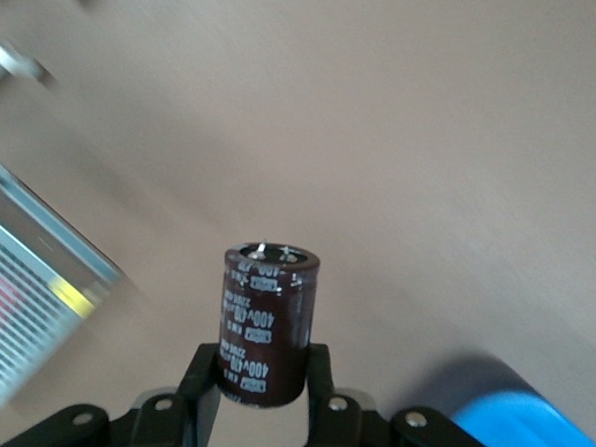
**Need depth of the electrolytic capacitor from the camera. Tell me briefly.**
In this image, the depth of the electrolytic capacitor is roughly 5.2 inches.

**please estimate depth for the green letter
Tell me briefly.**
No green letter in view, so I can't say.

